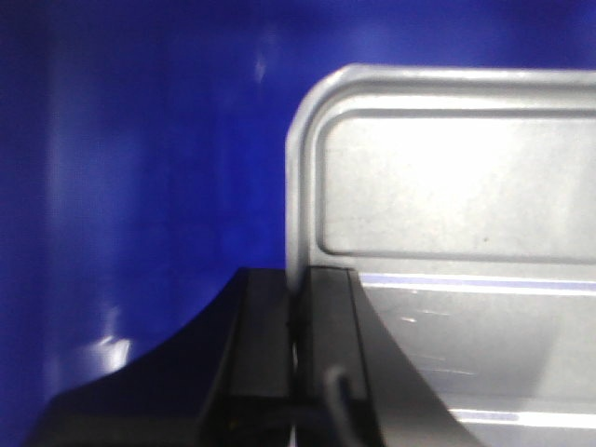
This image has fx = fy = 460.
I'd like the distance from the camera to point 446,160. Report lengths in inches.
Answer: 5.1 in
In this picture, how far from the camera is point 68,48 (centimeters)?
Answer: 27.3 cm
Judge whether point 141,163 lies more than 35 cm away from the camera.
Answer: No
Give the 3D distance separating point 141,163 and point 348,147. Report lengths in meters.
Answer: 0.176 m
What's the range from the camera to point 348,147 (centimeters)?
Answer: 12.0 cm
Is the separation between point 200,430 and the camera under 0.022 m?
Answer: No
